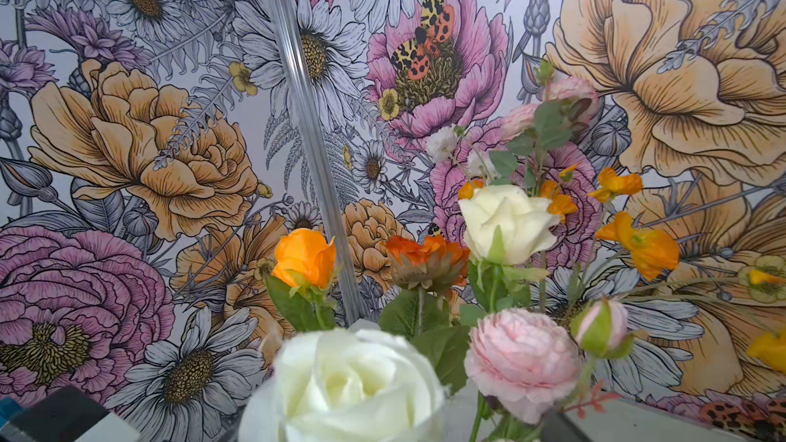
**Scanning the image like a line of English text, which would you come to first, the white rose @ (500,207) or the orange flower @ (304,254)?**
the orange flower

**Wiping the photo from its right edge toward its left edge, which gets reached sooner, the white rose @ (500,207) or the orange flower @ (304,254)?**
the white rose

